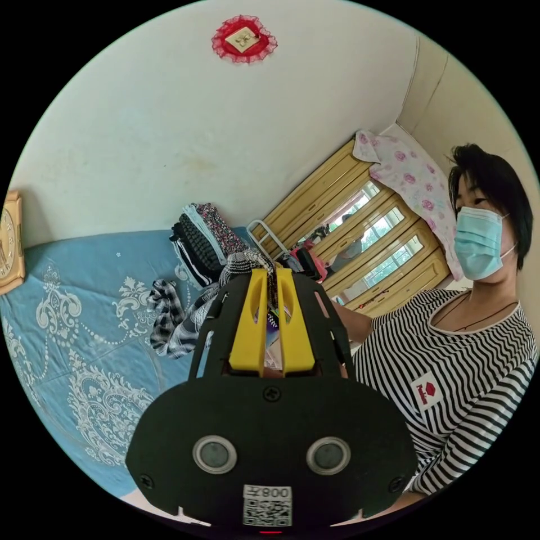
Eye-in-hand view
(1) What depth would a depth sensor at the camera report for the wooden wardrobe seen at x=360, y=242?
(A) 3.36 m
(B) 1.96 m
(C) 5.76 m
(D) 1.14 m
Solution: B
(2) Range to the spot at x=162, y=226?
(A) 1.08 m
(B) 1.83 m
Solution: A
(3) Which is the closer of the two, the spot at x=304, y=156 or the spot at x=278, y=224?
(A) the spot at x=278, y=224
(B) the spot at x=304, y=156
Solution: B
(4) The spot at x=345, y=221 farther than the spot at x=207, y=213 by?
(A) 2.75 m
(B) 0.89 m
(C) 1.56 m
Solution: B
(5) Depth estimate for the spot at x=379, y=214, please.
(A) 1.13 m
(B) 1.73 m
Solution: B
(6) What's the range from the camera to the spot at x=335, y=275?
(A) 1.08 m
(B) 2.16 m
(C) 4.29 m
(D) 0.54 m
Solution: B
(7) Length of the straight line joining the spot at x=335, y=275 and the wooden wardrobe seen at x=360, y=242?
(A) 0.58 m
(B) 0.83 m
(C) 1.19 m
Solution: A
